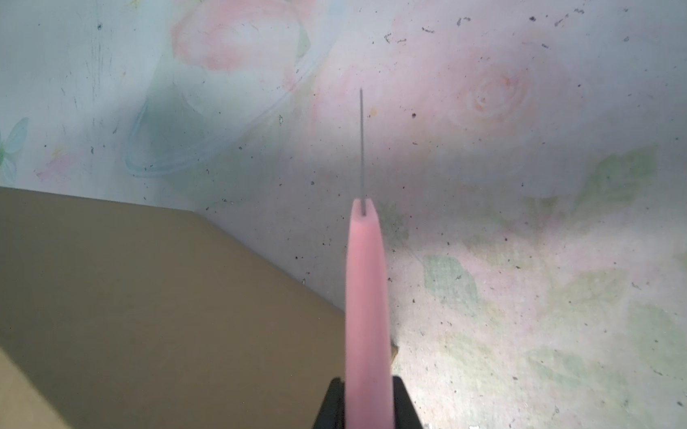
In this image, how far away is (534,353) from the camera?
0.17 m

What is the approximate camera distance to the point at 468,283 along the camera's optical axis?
0.619 feet

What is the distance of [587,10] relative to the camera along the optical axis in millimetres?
178

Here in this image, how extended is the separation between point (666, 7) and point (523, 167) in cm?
11.8

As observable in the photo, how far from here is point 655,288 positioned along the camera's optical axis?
150 millimetres

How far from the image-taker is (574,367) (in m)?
0.16

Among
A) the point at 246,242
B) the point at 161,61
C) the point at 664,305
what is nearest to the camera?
the point at 664,305

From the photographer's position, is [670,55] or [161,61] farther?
[161,61]

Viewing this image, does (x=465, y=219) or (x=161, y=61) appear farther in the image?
(x=161, y=61)

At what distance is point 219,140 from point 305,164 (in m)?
0.10

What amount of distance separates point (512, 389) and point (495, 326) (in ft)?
0.13

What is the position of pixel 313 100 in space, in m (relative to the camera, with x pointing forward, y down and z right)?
(0.247, -0.091, -0.024)

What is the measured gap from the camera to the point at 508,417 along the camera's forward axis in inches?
6.76

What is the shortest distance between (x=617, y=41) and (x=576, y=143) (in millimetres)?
64

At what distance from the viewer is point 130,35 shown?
33.8 centimetres

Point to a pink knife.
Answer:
(365, 317)

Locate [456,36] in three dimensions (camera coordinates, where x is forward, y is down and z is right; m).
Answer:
(0.208, -0.123, 0.085)

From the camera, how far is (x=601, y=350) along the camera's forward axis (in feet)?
0.51
